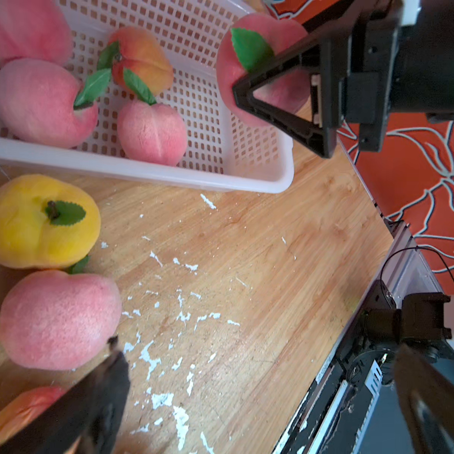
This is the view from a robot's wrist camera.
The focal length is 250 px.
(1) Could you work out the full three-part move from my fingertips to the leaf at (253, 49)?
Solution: left 0.0 cm / up 10.6 cm / forward 13.1 cm
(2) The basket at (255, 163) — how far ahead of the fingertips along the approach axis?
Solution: roughly 28.4 cm
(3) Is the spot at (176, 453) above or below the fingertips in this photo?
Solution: below
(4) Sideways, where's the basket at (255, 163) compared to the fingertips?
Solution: right 0.3 cm
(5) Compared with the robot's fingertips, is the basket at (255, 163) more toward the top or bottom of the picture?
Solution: top
